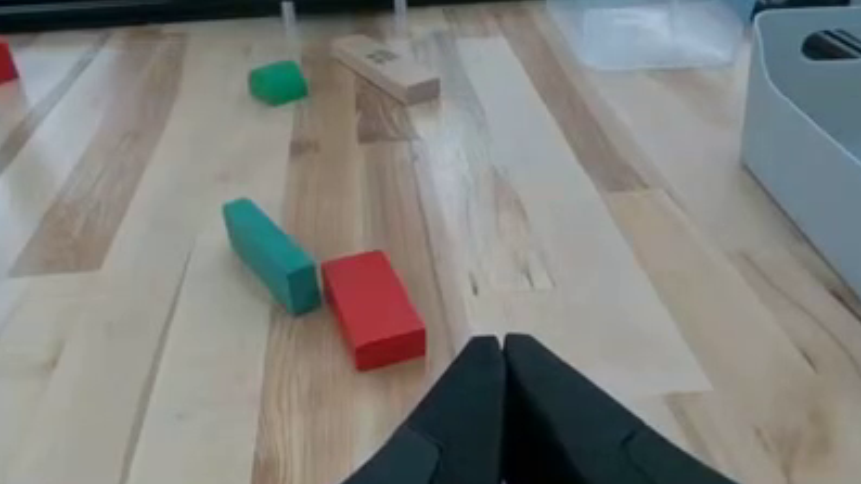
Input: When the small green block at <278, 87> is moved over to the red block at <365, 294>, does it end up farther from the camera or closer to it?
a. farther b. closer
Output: b.
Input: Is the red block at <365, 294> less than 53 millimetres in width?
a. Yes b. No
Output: a.
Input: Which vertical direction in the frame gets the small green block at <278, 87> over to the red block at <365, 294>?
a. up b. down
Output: b.
